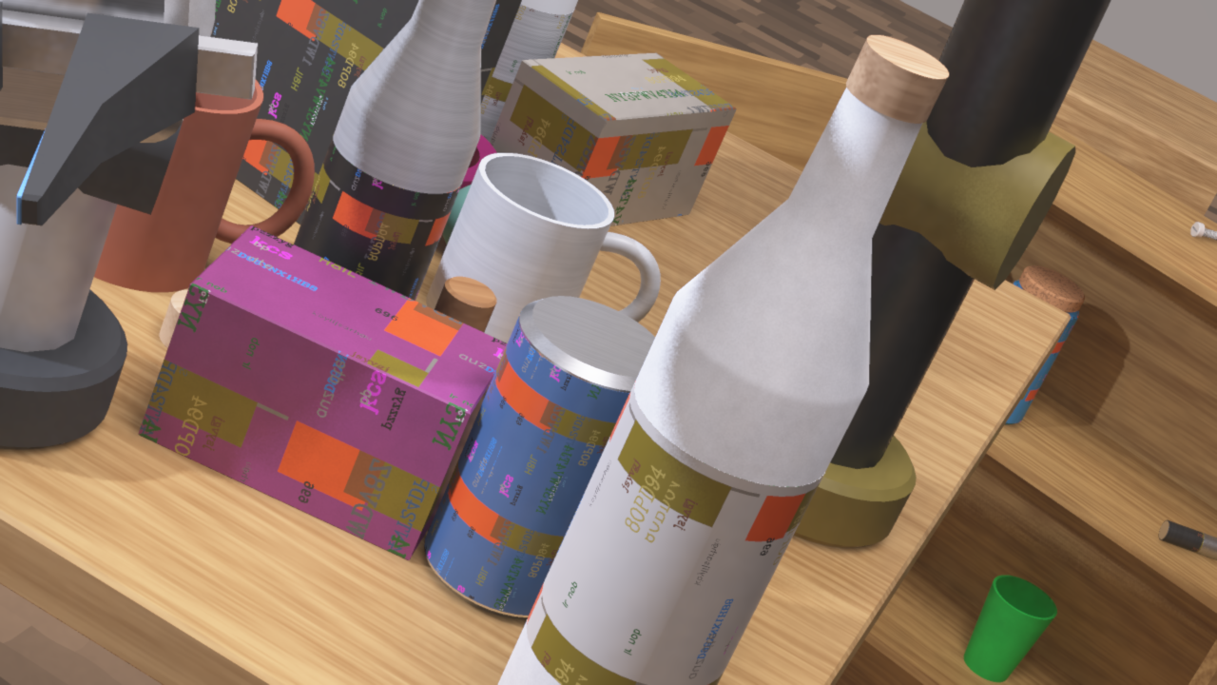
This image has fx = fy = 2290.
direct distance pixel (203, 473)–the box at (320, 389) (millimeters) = 66
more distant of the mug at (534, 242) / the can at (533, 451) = mug
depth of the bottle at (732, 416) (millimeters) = 788
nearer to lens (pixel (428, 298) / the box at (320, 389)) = box at (320, 389)
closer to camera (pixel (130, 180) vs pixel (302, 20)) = pixel (130, 180)
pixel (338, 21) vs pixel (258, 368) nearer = pixel (258, 368)
